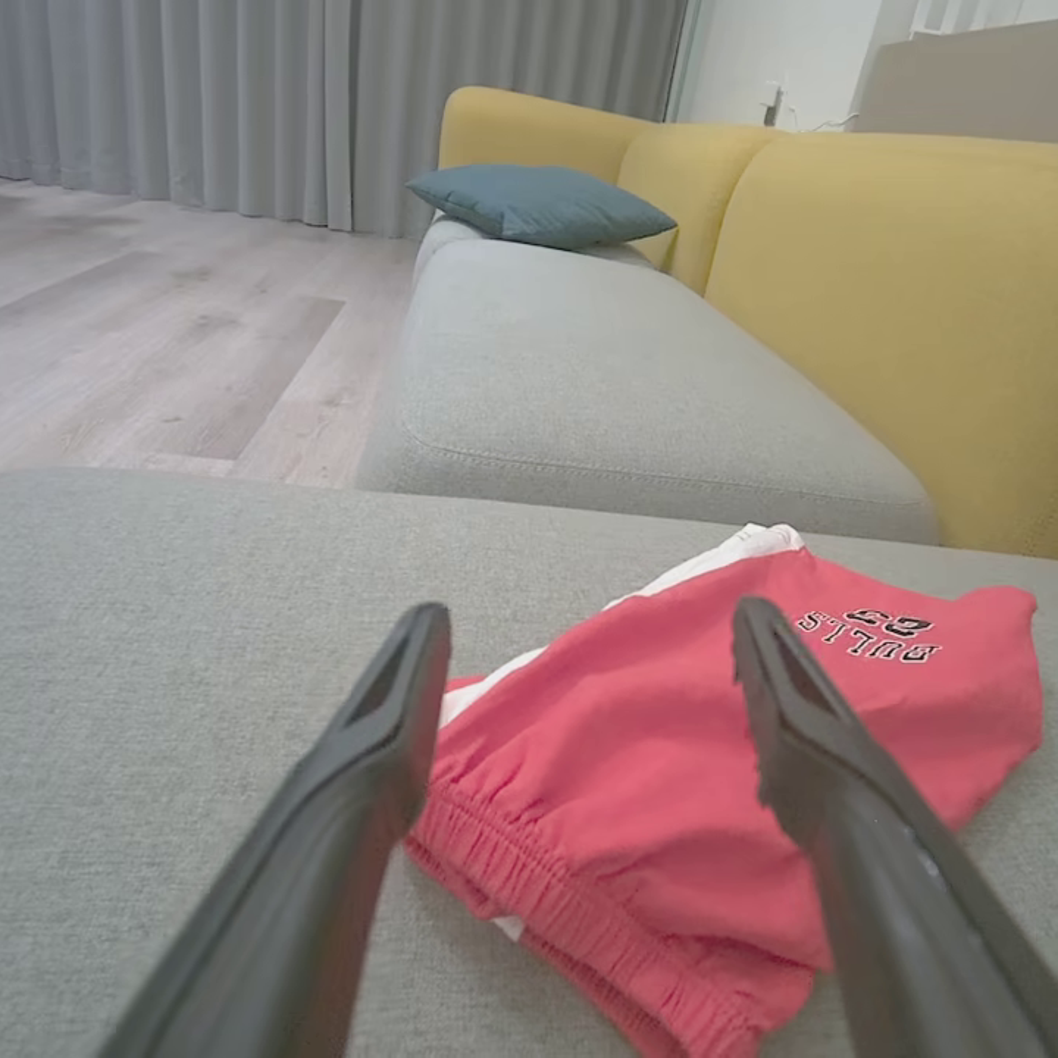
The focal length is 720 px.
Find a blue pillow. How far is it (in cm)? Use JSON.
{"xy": [557, 207], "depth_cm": 158.1}
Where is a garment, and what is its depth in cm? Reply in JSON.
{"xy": [595, 832], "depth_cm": 18.7}
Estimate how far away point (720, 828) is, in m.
0.191
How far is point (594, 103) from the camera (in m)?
3.261
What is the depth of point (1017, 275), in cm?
69.8
